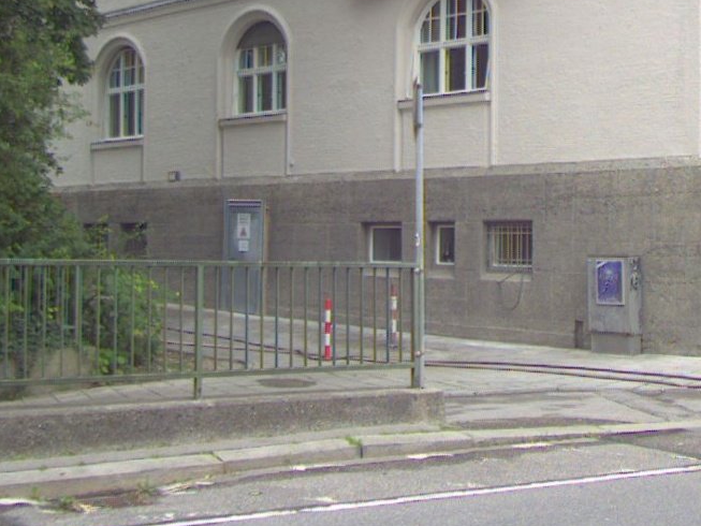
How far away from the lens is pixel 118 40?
25295mm

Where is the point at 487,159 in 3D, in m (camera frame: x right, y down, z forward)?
(2.34, -1.67, 17.66)

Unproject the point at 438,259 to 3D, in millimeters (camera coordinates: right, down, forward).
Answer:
(1570, -66, 18595)

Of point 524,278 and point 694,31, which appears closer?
point 694,31

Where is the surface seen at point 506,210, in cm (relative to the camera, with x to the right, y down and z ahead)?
(261, -84, 1741)

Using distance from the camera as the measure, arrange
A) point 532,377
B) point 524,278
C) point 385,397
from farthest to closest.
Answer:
1. point 524,278
2. point 532,377
3. point 385,397

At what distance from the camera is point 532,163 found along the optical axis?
669 inches

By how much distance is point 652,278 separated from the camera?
15.6 m

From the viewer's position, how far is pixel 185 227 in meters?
23.1

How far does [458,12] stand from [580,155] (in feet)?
12.2

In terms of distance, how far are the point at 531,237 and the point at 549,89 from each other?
7.63 ft

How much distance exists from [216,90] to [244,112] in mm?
1124

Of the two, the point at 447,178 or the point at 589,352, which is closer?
the point at 589,352

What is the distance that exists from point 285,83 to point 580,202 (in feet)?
23.7

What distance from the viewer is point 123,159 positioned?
24.8 metres

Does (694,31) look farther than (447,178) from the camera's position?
No

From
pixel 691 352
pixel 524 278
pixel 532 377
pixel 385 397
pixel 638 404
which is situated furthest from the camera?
pixel 524 278

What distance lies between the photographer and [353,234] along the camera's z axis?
19789 mm

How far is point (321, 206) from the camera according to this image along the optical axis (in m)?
20.3

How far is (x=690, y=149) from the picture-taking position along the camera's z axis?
601 inches

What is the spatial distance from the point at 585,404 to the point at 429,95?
31.8ft

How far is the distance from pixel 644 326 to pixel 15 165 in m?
9.10

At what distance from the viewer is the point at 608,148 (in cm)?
1615
